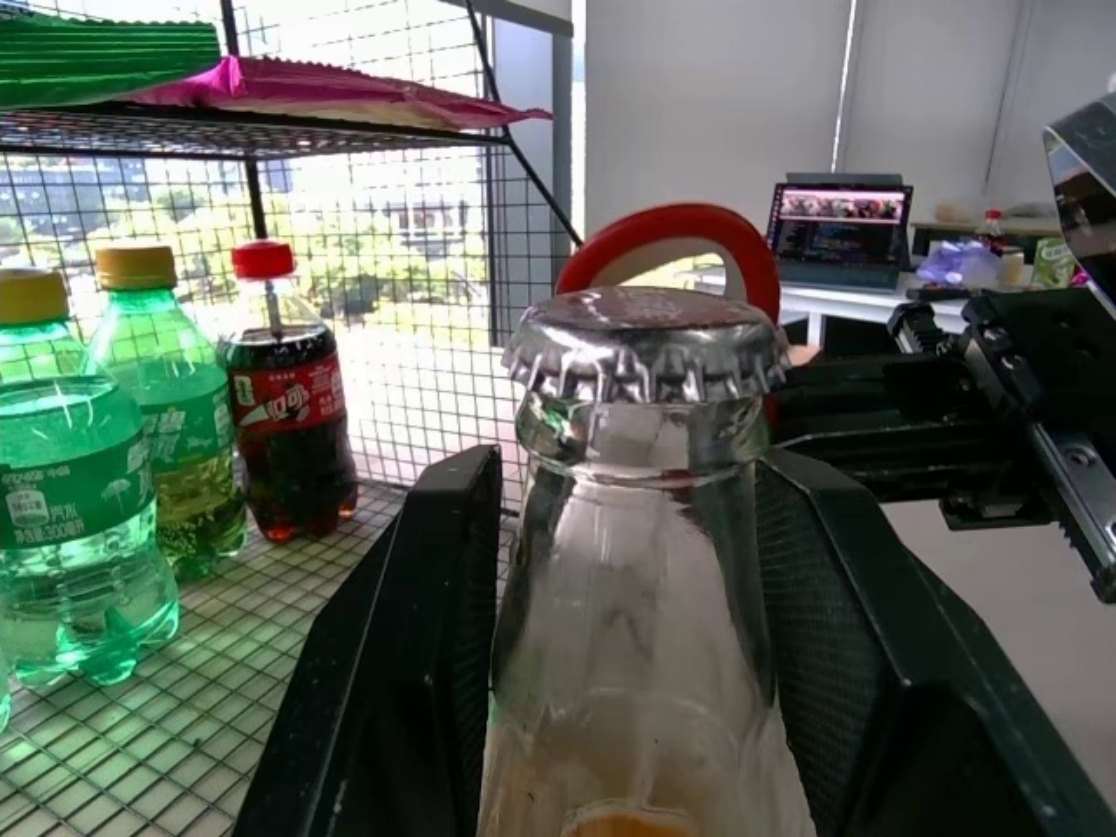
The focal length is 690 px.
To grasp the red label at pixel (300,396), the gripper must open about 1.2 inches.
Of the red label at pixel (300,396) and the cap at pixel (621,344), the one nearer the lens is the cap.
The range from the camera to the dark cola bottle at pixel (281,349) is 13.2 inches.
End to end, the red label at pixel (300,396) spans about 2.1 inches.
